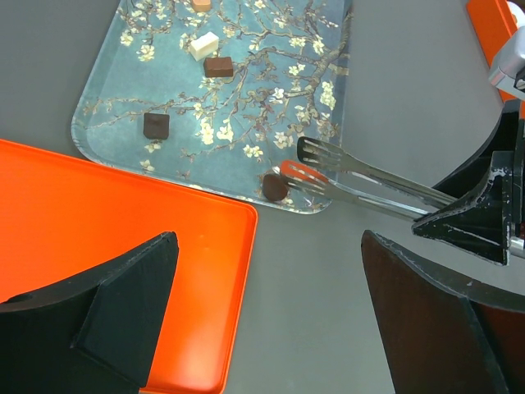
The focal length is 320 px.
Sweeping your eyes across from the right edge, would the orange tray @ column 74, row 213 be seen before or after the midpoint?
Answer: after
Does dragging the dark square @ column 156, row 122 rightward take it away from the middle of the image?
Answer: no
